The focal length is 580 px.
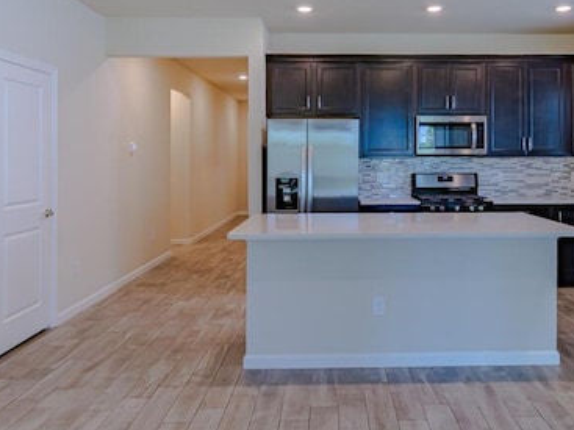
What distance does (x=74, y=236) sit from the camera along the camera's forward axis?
5271 mm

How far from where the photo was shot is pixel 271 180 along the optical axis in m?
5.72

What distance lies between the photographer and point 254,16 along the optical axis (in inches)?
220

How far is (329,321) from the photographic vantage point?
148 inches

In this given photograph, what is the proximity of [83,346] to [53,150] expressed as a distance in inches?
62.6

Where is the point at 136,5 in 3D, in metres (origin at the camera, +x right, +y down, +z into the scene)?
(-1.34, -1.90, 5.33)

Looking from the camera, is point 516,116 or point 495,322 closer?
point 495,322

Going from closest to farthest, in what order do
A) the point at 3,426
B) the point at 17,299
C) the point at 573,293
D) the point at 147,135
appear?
1. the point at 3,426
2. the point at 17,299
3. the point at 573,293
4. the point at 147,135

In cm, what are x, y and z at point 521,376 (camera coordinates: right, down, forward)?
(146, 100, 346)

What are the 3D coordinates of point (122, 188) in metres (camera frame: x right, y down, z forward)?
(-1.73, -0.29, 6.36)

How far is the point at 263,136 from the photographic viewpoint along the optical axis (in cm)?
595

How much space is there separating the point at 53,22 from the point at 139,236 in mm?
2777

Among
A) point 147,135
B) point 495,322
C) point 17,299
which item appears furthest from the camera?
point 147,135

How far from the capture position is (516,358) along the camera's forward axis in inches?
144

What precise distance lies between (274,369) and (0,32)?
294 cm

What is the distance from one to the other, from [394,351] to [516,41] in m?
4.21

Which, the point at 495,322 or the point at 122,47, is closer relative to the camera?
the point at 495,322

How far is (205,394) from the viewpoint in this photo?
11.2ft

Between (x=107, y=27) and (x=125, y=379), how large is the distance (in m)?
3.64

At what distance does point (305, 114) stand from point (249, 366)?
317cm

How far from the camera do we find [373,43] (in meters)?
6.29

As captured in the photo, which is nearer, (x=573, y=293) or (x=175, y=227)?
(x=573, y=293)

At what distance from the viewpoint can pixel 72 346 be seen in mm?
4417
